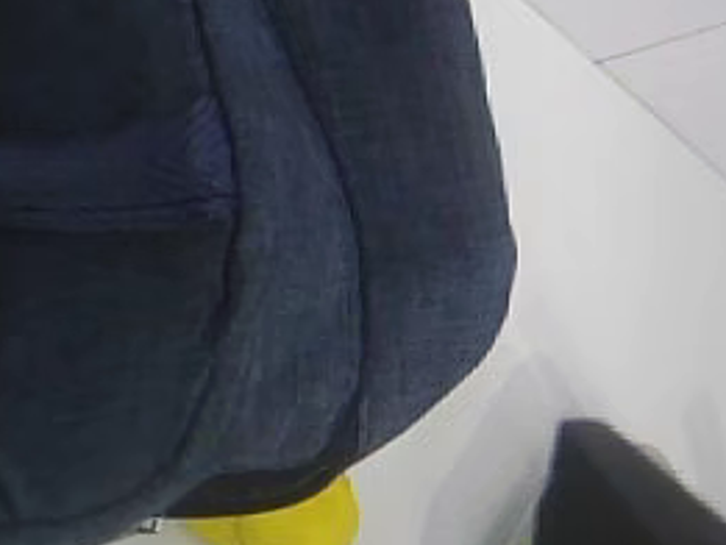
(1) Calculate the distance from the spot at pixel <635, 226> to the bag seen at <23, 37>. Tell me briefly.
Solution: About 55.2 centimetres apart.
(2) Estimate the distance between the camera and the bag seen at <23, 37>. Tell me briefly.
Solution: Roughly 22.5 centimetres.
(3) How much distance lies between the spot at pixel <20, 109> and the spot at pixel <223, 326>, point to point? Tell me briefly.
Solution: 5.1 centimetres or so.
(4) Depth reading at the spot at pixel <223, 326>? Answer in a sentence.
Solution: I'd say 21.3 centimetres.
